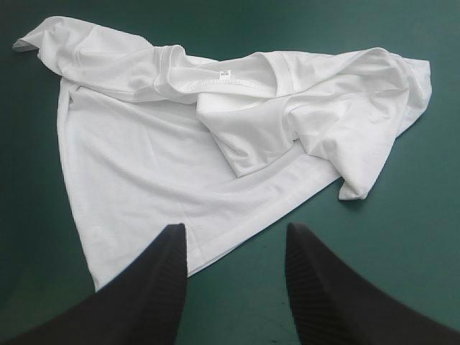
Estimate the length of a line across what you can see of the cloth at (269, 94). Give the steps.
True size: about 45.6 cm
Opposite edges: (62, 165), (392, 53)
Apparent size = sqrt((392 - 62)^2 + (165 - 53)^2) = 348 px
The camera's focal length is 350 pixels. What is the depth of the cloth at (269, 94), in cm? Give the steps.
Distance from the camera = focal length * true size / apparent size = 350 * 45.6 / 348 = 45.9 cm
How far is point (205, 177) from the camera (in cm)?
44.4
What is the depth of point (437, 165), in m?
0.414
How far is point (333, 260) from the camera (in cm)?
9.3
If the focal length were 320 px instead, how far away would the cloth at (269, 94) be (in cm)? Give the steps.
Distance from the camera = focal length * true size / apparent size = 320 * 45.6 / 348 = 41.9 cm
